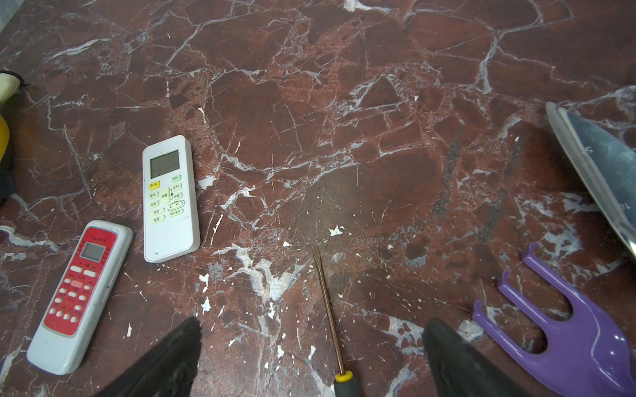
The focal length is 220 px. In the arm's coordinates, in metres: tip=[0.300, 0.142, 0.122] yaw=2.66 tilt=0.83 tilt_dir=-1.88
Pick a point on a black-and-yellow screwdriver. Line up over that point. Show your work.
Black-and-yellow screwdriver: at (328, 310)
Going straight down, the gripper lands at: (330, 307)
Gap right in the picture ≈ -0.001 m
Gap up in the picture ≈ -0.002 m
Picture right, in the arm's axes = (cos(yaw), sin(yaw)) = (cos(2.66), sin(2.66)) = (-0.886, 0.463)
Picture up, in the arm's axes = (-sin(yaw), cos(yaw)) = (-0.463, -0.886)
Move = gap right × picture right + gap up × picture up = -0.001 × (-0.886, 0.463) + (-0.002) × (-0.463, -0.886) = (0.002, 0.001) m
Goal = tip + move = (0.300, 0.142) + (0.002, 0.001) = (0.302, 0.143) m
Length of the move = √(0.002² + 0.001²) = 0.002 m
Lined up to begin with (within 0.02 m)? 0.002 < 0.02, so yes
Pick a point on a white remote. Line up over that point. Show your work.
White remote: at (169, 199)
Going straight down, the gripper lands at: (330, 307)
Gap right in the picture ≈ -0.167 m
Gap up in the picture ≈ 0.099 m
Picture right, in the arm's axes = (cos(yaw), sin(yaw)) = (cos(2.66), sin(2.66)) = (-0.886, 0.463)
Picture up, in the arm's axes = (-sin(yaw), cos(yaw)) = (-0.463, -0.886)
Move = gap right × picture right + gap up × picture up = -0.167 × (-0.886, 0.463) + 0.099 × (-0.463, -0.886) = (0.102, -0.165) m
Goal = tip + move = (0.300, 0.142) + (0.102, -0.165) = (0.402, -0.023) m
Length of the move = √(0.102² + (-0.165)²) = 0.194 m
Lined up to begin with (within 0.02 m)? 0.194 ≥ 0.02, so no
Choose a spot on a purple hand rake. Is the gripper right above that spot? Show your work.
Purple hand rake: at (563, 330)
Going straight down, the gripper lands at: (330, 307)
Gap right in the picture ≈ 0.171 m
Gap up in the picture ≈ -0.013 m
Picture right, in the arm's axes = (cos(yaw), sin(yaw)) = (cos(2.66), sin(2.66)) = (-0.886, 0.463)
Picture up, in the arm's axes = (-sin(yaw), cos(yaw)) = (-0.463, -0.886)
Move = gap right × picture right + gap up × picture up = 0.171 × (-0.886, 0.463) + (-0.013) × (-0.463, -0.886) = (-0.145, 0.091) m
Goal = tip + move = (0.300, 0.142) + (-0.145, 0.091) = (0.155, 0.233) m
Length of the move = √((-0.145)² + 0.091²) = 0.171 m
Lined up (within 0.02 m)? 0.171 ≥ 0.02, so no
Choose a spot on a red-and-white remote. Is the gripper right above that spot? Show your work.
Red-and-white remote: at (80, 295)
Going straight down, the gripper lands at: (330, 307)
Gap right in the picture ≈ -0.252 m
Gap up in the picture ≈ 0.008 m
Picture right, in the arm's axes = (cos(yaw), sin(yaw)) = (cos(2.66), sin(2.66)) = (-0.886, 0.463)
Picture up, in the arm's axes = (-sin(yaw), cos(yaw)) = (-0.463, -0.886)
Move = gap right × picture right + gap up × picture up = -0.252 × (-0.886, 0.463) + 0.008 × (-0.463, -0.886) = (0.220, -0.124) m
Goal = tip + move = (0.300, 0.142) + (0.220, -0.124) = (0.520, 0.018) m
Length of the move = √(0.220² + (-0.124)²) = 0.253 m
Lined up (within 0.02 m)? 0.253 ≥ 0.02, so no
